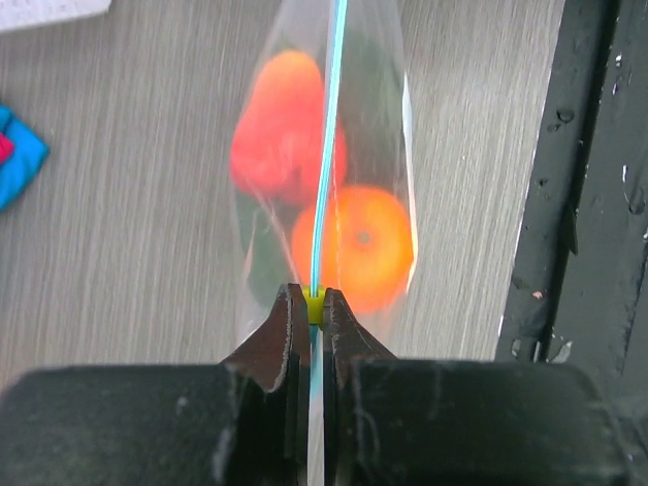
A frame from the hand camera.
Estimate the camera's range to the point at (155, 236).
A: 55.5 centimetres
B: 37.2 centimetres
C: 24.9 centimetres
B
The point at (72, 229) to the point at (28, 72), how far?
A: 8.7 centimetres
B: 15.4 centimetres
B
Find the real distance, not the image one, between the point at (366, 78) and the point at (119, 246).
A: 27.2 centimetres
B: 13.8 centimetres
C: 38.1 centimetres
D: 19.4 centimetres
A
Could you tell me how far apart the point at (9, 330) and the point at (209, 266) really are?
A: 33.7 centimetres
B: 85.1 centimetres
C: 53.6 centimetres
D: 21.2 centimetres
D
